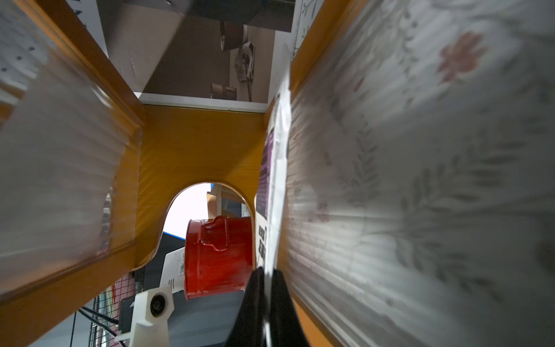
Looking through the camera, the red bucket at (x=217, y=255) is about 23 cm away.
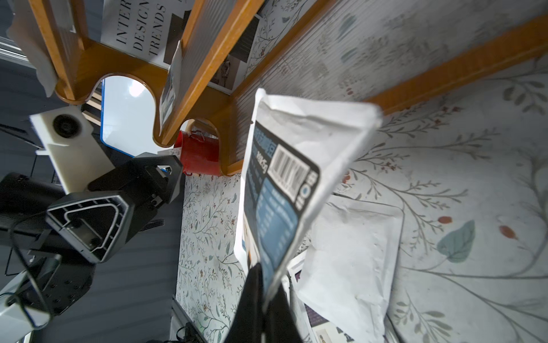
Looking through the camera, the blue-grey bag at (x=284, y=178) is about 7 cm away.
